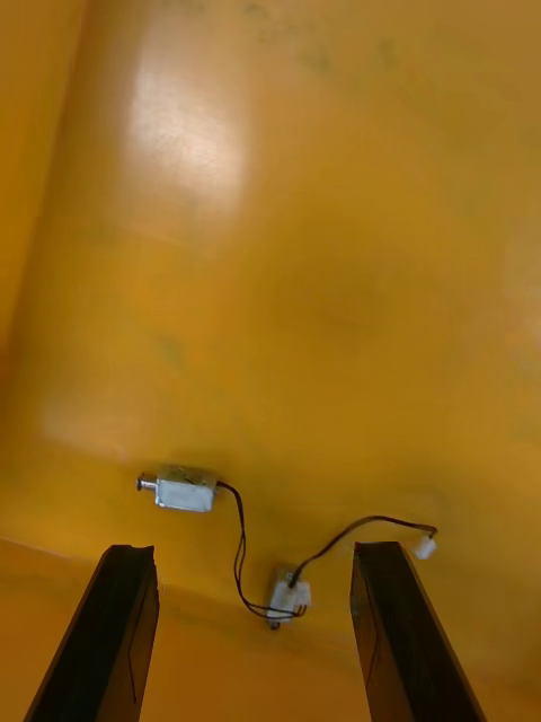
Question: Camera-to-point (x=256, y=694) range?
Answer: 16.3 cm

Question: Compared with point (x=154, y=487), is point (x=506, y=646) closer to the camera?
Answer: no

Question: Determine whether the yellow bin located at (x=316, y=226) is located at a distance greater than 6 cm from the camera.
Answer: yes

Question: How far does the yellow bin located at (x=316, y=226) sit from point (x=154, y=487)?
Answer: 10.9 cm

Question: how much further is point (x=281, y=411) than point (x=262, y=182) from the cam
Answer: 2.3 cm

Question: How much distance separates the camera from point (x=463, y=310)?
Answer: 15.2 cm

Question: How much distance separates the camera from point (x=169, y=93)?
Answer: 13.1 cm

